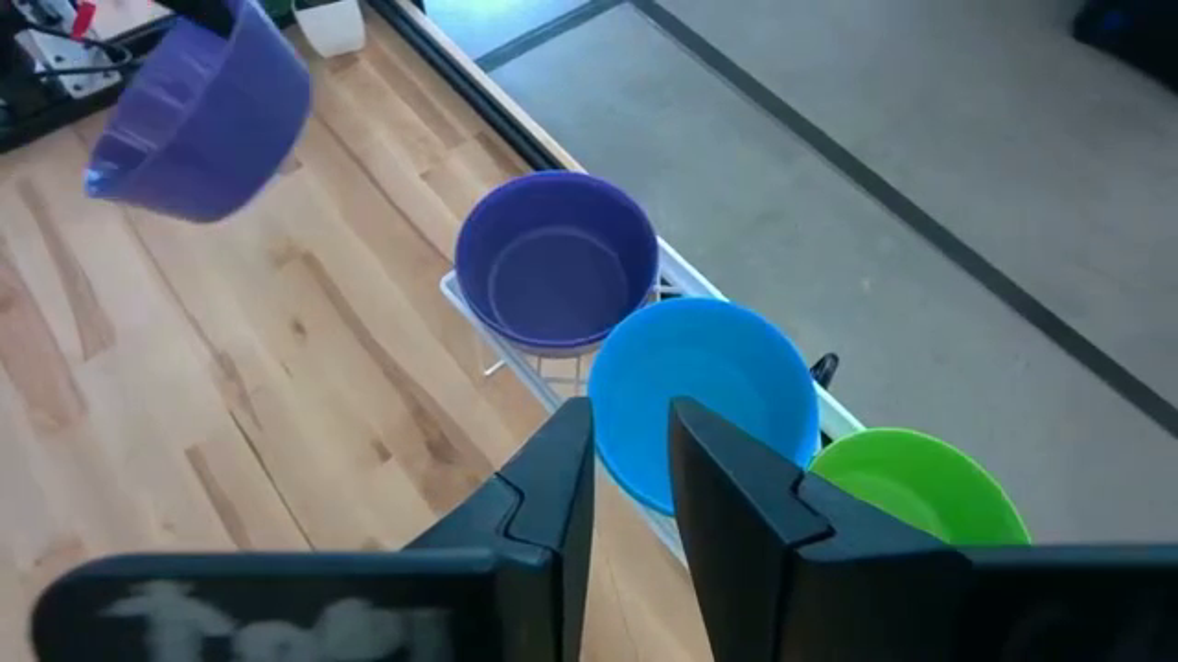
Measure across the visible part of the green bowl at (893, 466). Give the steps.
Real size ~ 10.1 cm
Opposite edges: (841, 439), (1029, 536)
Apparent size = sqrt((1029 - 841)**2 + (536 - 439)**2) = 212 px
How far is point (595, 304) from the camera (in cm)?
38.2
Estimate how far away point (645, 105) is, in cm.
181.6
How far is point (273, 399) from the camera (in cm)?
51.0
